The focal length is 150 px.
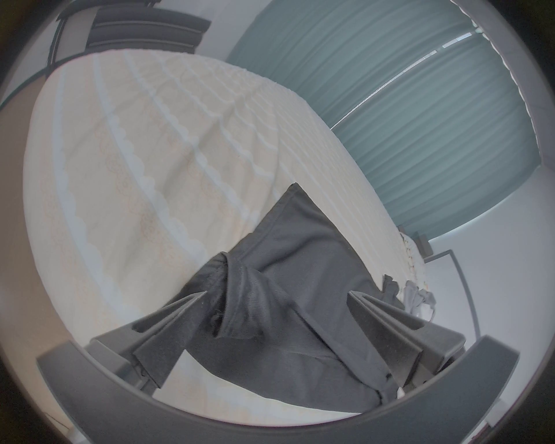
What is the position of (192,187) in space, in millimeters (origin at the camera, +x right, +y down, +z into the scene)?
(-92, -38, 149)

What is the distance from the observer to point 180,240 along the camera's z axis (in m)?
0.122

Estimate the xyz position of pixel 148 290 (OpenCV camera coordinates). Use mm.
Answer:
(-99, 53, 88)

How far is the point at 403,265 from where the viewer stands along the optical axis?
2.483ft

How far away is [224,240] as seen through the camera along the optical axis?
0.491 feet

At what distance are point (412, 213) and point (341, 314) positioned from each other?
5.959 feet

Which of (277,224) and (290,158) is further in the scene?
(290,158)

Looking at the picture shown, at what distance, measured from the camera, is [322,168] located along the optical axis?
1.410ft

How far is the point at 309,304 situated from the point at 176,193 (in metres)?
0.202

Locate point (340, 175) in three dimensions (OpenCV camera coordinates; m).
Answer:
(0.239, -0.174, 0.525)

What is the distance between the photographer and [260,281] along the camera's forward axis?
140 mm

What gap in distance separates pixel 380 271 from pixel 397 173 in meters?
1.336

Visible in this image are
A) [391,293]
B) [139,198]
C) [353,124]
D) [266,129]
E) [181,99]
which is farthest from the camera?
[353,124]

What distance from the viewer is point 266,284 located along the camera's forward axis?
148 mm

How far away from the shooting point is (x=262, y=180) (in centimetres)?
22.4

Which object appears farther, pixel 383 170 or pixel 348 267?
pixel 383 170

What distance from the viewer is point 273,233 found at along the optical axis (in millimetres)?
186

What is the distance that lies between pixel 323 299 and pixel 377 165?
5.177 feet

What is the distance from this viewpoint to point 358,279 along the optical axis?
281 millimetres

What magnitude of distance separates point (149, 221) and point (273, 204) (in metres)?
0.156

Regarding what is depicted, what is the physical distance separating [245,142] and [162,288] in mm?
243

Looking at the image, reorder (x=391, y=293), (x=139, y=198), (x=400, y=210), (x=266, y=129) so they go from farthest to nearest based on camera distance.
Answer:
(x=400, y=210) → (x=391, y=293) → (x=266, y=129) → (x=139, y=198)

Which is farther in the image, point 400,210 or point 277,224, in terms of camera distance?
point 400,210
